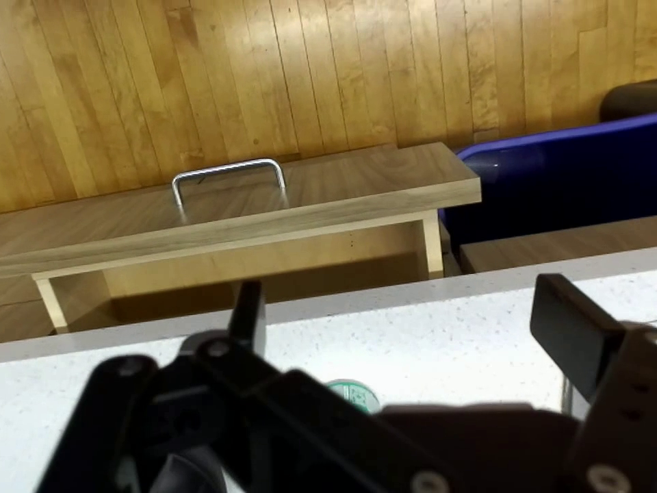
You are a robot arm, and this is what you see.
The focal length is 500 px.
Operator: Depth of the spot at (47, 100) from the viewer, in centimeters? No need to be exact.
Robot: Roughly 115 centimeters.
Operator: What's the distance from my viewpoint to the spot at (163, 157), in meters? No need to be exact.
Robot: Roughly 1.20 meters from the viewpoint.
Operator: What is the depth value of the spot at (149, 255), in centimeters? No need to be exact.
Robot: It's about 42 centimeters away.
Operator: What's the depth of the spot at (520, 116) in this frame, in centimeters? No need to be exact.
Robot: About 116 centimeters.
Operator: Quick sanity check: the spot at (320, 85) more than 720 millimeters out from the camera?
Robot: yes
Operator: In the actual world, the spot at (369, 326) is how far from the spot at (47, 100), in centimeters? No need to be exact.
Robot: I get 111 centimeters.
